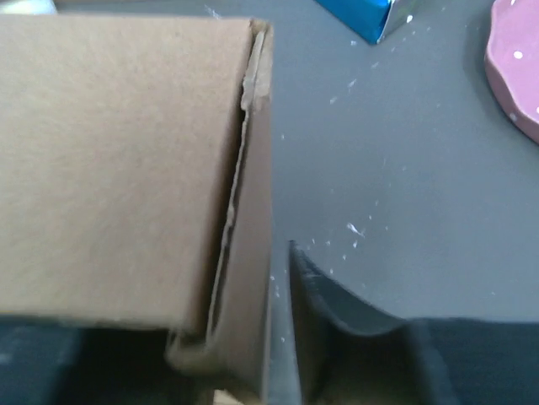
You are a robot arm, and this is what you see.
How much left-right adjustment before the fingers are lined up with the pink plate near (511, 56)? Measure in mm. About 196 mm to the right, I think.
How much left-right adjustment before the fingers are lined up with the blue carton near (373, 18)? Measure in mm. About 87 mm to the right, I think.
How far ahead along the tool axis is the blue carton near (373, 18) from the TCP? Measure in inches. 7.9 in ahead.
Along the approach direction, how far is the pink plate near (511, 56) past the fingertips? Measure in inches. It's 6.9 in.
